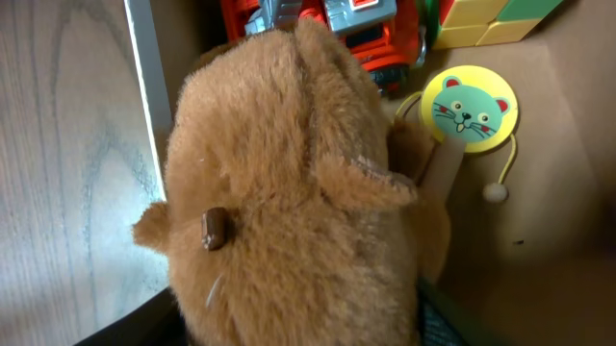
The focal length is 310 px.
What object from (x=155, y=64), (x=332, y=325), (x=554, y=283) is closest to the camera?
(x=332, y=325)

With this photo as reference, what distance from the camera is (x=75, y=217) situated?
0.735 ft

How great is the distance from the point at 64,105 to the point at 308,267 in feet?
0.838

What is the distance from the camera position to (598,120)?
15.6 centimetres

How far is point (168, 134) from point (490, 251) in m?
0.173

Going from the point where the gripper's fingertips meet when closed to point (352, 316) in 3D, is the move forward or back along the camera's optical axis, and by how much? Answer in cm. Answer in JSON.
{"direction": "back", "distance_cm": 2.9}

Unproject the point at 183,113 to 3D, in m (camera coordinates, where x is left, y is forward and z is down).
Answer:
(0.031, 0.079, -0.015)

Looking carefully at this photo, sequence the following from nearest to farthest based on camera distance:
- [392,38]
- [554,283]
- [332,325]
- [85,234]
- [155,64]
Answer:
[332,325]
[155,64]
[392,38]
[554,283]
[85,234]

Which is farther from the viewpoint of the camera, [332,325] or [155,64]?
[155,64]

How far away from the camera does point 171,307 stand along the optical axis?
0.068 meters

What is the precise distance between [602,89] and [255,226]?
7.14 inches

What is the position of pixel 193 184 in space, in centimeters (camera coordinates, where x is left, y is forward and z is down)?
(2.6, 7.4, 0.3)

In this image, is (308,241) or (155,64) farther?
(155,64)

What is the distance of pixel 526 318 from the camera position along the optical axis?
16.7 centimetres

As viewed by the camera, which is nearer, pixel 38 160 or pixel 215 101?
pixel 215 101

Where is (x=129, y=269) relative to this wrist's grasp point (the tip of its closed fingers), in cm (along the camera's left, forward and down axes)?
(12.1, 11.8, 3.3)

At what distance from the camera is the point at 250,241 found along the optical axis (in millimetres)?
68

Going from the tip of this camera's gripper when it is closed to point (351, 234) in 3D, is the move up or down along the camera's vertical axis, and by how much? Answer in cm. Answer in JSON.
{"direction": "up", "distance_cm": 2.1}

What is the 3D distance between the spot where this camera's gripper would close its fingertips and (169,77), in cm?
8.5

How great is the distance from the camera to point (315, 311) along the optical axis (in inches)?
2.57

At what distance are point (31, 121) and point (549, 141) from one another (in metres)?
0.350

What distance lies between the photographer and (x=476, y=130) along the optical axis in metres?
0.168

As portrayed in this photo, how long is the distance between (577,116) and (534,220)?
0.060 metres

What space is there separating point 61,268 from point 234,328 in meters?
0.229

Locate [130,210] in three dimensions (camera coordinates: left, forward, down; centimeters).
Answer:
(12.2, 21.6, 2.7)

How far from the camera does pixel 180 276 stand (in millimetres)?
69

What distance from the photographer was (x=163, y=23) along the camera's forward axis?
0.115 m
